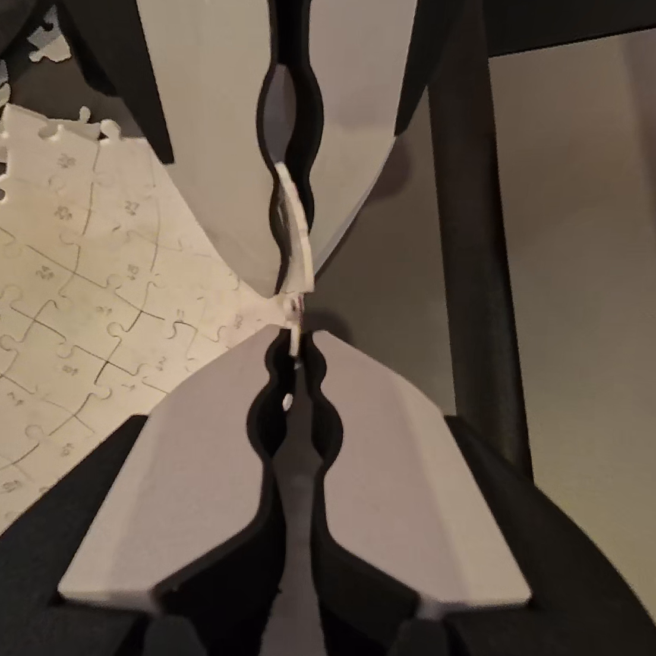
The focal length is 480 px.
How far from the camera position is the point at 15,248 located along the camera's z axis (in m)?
0.165

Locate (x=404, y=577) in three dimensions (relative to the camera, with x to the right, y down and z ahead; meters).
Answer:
(0.010, 0.035, 0.063)

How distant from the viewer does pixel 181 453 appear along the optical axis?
0.082m

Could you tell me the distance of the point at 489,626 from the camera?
0.058 meters

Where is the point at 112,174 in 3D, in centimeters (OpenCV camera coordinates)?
(-7.5, -5.1, 16.6)

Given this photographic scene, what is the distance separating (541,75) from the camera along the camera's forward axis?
0.207m

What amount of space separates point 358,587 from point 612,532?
129 millimetres

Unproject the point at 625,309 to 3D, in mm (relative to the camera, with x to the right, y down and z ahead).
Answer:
(104, -5, 175)

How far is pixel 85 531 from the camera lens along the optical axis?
0.066 meters

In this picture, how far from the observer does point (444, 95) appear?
0.693 ft

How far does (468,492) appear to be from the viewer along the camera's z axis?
7.8 cm

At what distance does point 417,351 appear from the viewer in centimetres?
18.2

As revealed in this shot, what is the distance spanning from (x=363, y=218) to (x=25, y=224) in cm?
12.5

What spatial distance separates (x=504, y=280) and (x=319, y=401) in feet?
0.374

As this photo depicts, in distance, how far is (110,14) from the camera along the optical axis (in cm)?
9.6
